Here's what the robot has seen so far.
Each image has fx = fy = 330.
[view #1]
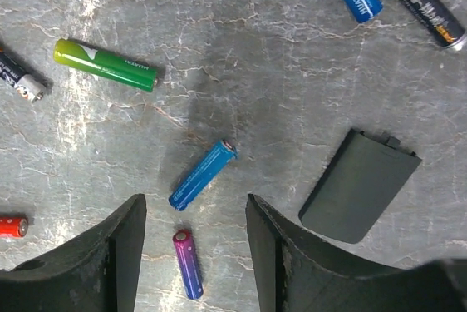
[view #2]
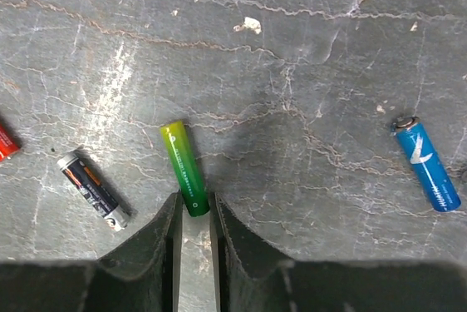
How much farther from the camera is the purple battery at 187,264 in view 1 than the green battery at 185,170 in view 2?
3.6cm
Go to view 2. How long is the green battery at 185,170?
approx. 4.4cm
